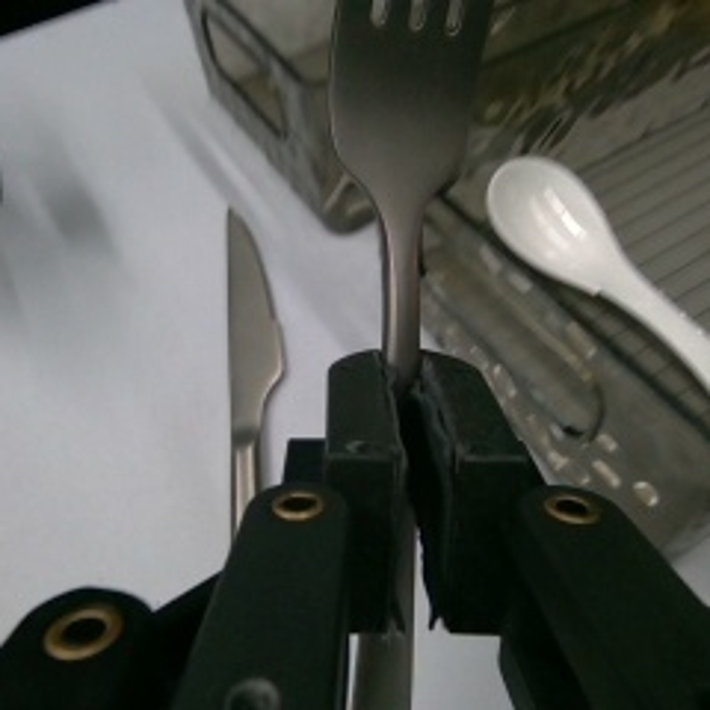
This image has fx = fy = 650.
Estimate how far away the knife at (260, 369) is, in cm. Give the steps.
Real size ≈ 2.0 cm
Opposite edges: (232, 369), (282, 369)
Size in pixels = 282 - 232 = 50 px
Distance = focal length · real size / size in pixels = 650 · 2.0 / 50 = 26.0 cm
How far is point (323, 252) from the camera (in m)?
0.281
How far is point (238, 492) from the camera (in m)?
0.218
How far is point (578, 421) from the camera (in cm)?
18.0
